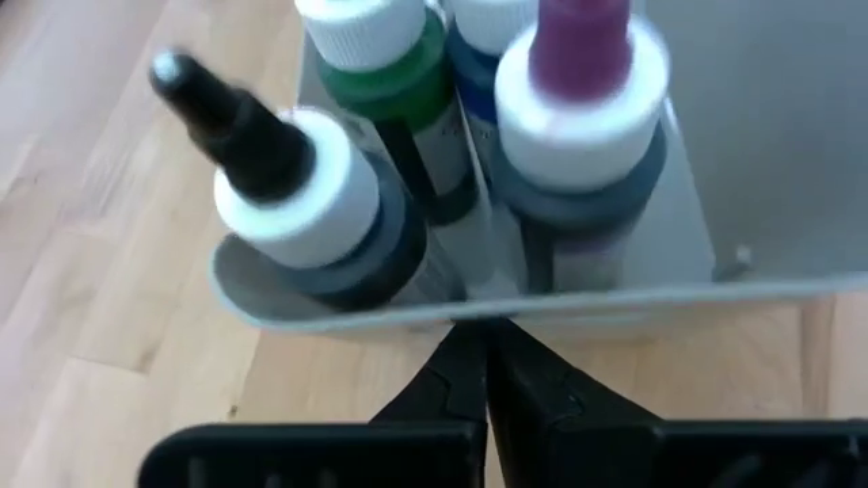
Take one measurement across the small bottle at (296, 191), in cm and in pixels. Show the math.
True size ~ 2.6 cm
Opposite edges: (248, 242), (347, 138)
Apparent size = sqrt((347 - 248)**2 + (242 - 138)**2) = 144 px
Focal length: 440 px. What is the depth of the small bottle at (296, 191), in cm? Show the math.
Distance from the camera = focal length * true size / apparent size = 440 * 2.6 / 144 = 7.9 cm
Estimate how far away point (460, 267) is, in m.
0.162
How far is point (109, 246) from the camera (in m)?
0.216
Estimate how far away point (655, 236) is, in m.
0.157
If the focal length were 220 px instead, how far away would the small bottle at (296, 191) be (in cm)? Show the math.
Distance from the camera = focal length * true size / apparent size = 220 * 2.6 / 144 = 4.0 cm
